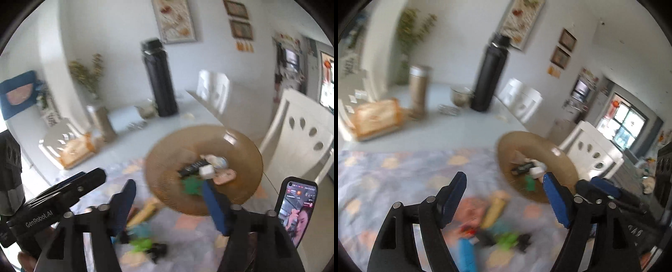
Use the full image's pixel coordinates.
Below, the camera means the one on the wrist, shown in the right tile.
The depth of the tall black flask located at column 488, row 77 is 51 cm.
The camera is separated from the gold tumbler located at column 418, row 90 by 34 cm.
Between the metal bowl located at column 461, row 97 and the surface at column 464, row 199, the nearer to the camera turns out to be the surface at column 464, row 199.
